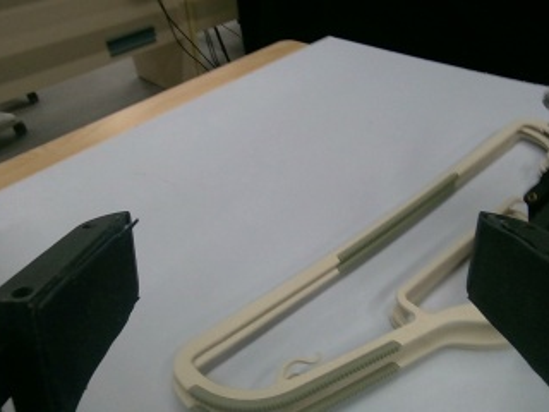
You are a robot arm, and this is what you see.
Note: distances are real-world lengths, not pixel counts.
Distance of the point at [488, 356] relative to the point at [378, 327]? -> About 6.6 cm apart.
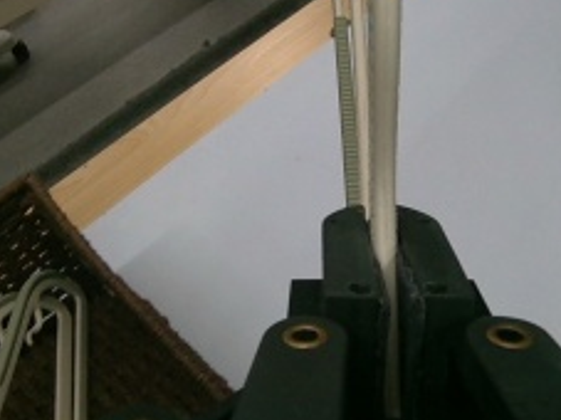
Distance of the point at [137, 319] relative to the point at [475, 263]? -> About 25.0 cm apart.
